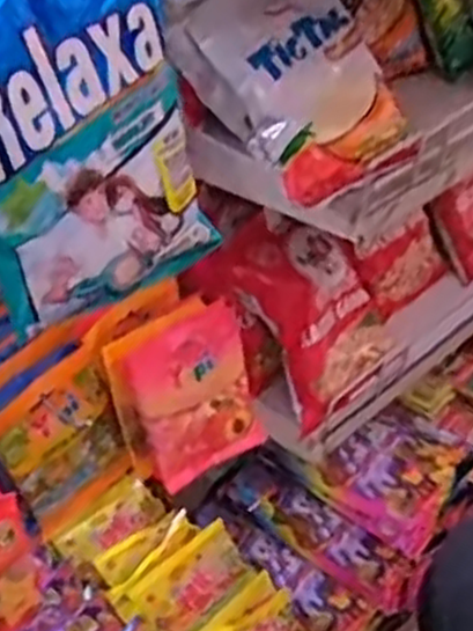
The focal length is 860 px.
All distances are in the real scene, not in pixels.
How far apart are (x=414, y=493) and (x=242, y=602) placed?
21.1 cm

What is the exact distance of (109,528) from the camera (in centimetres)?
87.6

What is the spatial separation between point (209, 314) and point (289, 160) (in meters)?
0.146

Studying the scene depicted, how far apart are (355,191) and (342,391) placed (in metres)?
0.226

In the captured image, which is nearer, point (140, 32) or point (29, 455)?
point (140, 32)

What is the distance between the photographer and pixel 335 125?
2.085 ft

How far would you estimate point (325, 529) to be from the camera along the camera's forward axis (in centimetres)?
92.6

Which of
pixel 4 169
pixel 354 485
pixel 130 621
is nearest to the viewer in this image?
pixel 4 169

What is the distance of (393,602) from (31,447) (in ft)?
1.462

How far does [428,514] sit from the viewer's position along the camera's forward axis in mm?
877

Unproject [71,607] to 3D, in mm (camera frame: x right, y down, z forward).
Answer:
(-161, 285, 812)

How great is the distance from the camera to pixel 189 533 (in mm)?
874

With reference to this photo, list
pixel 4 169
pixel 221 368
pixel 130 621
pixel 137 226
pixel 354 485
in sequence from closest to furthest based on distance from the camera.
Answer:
pixel 4 169, pixel 137 226, pixel 221 368, pixel 130 621, pixel 354 485

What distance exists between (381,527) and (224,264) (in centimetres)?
35.1

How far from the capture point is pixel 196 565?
2.725ft

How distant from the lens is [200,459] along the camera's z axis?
708mm

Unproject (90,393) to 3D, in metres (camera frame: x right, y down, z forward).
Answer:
(-0.118, 0.063, 0.686)

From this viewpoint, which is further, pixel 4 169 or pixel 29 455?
pixel 29 455

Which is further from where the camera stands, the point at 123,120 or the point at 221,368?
the point at 221,368

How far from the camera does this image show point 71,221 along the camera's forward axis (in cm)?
41.6

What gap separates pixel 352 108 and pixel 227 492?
0.498 meters

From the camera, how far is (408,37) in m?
0.776

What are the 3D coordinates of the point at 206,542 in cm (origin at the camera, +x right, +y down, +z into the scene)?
(-3.0, 22.7, 84.7)
